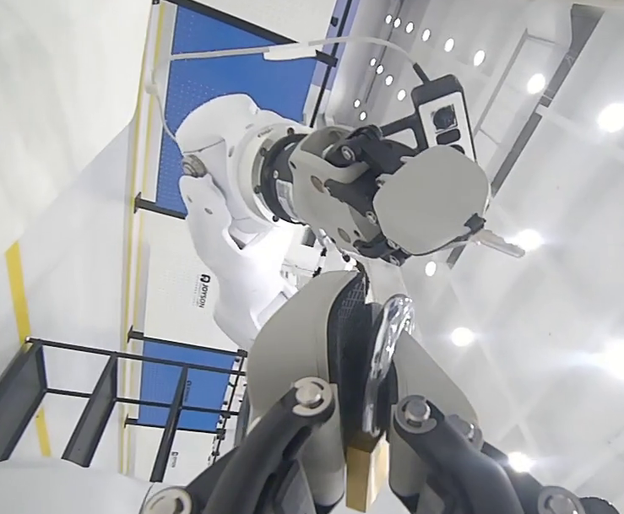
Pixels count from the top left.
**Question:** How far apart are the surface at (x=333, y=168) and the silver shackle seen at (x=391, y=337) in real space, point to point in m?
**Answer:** Close to 0.16m.

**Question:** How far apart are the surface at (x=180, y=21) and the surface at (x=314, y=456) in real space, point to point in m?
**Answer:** Close to 3.33m.

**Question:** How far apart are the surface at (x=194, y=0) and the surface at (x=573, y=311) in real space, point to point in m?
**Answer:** Close to 4.44m.

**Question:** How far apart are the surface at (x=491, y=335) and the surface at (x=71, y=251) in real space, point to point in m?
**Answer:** Close to 4.69m.

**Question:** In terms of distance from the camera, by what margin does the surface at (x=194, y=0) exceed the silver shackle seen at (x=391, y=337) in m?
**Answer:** The surface at (x=194, y=0) is farther by 2.66m.

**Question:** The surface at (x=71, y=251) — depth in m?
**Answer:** Around 2.54m.

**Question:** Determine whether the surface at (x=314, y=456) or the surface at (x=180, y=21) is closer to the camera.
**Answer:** The surface at (x=314, y=456) is closer to the camera.

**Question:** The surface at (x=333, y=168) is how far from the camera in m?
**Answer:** 0.25m, roughly.

